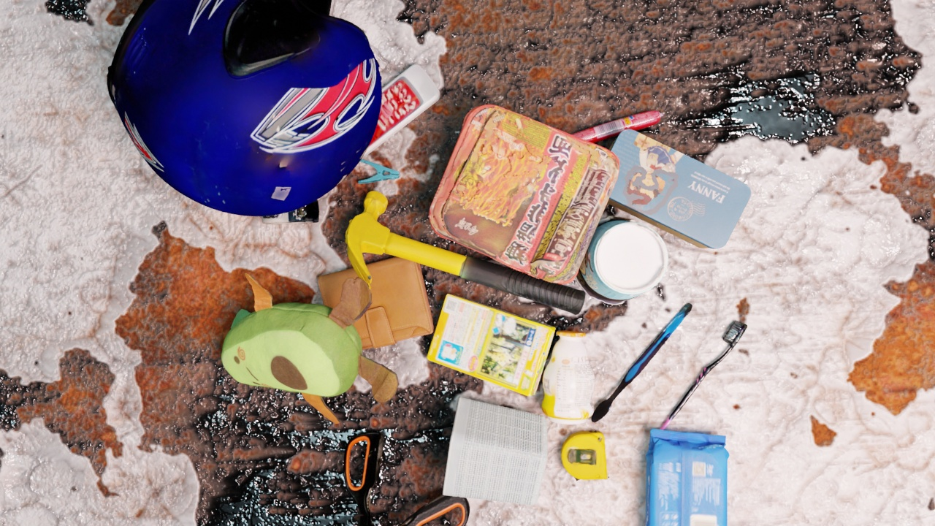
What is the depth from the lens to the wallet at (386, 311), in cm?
84.9
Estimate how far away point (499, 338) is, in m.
0.80
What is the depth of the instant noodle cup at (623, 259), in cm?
77.5
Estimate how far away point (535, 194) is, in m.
0.74
